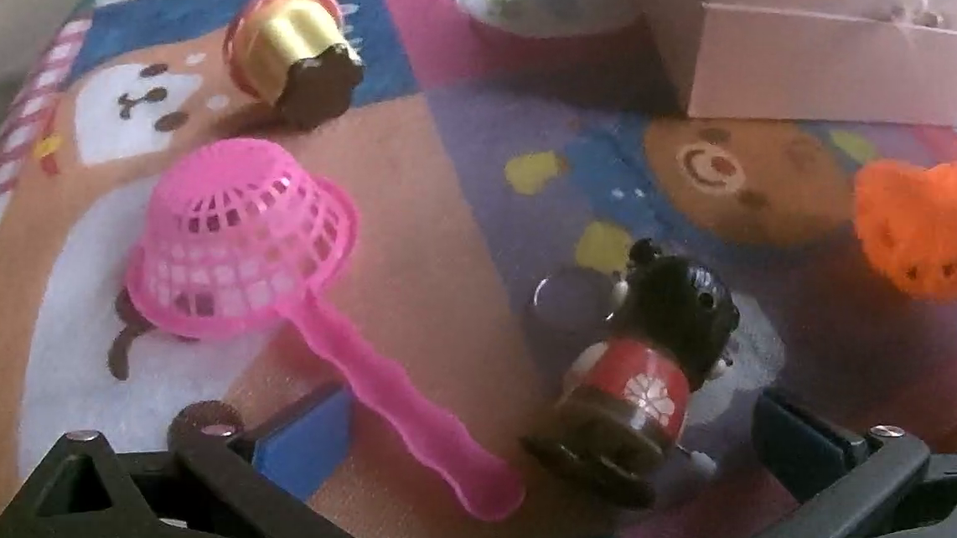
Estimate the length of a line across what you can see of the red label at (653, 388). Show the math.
Real size ≈ 2.2 cm
Edge pixels: (601, 356), (686, 408)
Size in pixels = √((686 - 601)² + (408 - 356)²) = 100 px
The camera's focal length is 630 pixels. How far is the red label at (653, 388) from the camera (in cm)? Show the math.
Distance = focal length × real size / size in pixels = 630 × 2.2 / 100 = 13.9 cm
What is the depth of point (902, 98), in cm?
23.9
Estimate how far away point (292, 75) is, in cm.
21.4
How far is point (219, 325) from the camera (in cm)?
16.4
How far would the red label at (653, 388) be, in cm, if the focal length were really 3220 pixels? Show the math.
Distance = focal length × real size / size in pixels = 3220 × 2.2 / 100 = 70.8 cm
